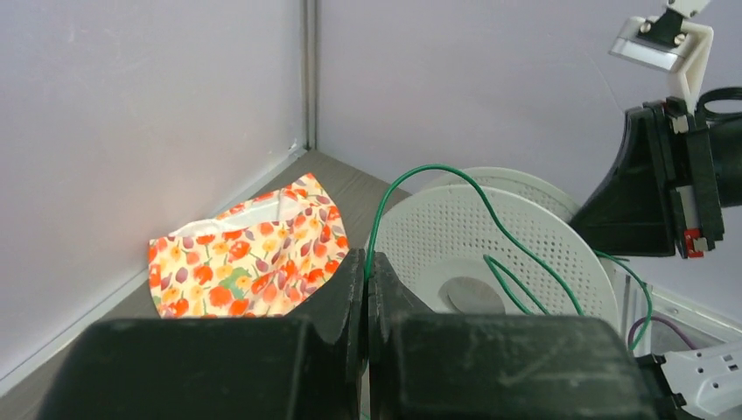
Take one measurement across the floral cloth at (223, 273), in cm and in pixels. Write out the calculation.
Actual span ~ 34.7 cm
Edges: (155, 303), (342, 224)
Span in the image = sqrt((342 - 155)**2 + (303 - 224)**2) = 203 px
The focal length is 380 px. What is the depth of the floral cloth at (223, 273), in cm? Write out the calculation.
Depth = focal length * actual span / span in the image = 380 * 34.7 / 203 = 65.0 cm
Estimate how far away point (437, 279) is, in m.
0.296
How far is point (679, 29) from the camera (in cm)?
22.0
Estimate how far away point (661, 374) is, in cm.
45.0
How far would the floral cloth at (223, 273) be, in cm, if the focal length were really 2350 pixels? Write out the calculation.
Depth = focal length * actual span / span in the image = 2350 * 34.7 / 203 = 401.7 cm
